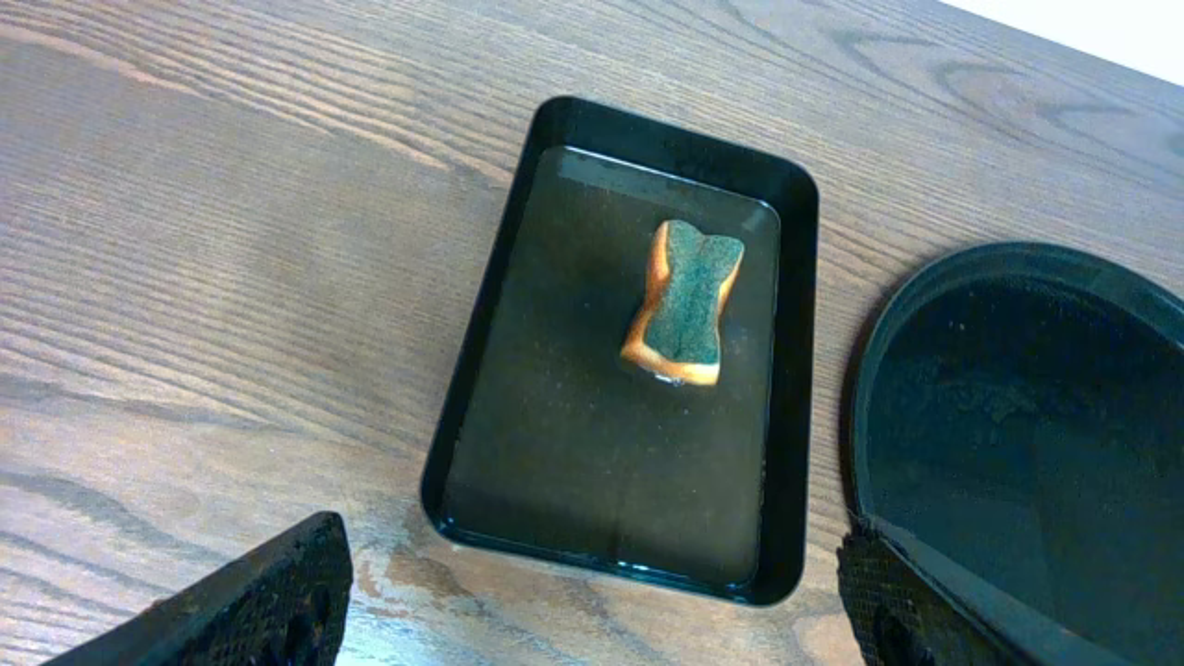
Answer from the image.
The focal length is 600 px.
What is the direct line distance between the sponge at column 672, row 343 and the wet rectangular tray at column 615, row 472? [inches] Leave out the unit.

3.0

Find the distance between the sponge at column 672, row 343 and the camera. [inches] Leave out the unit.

13.1

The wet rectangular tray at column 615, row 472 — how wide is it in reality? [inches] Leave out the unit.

7.6

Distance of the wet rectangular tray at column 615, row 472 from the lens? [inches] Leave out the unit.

12.9

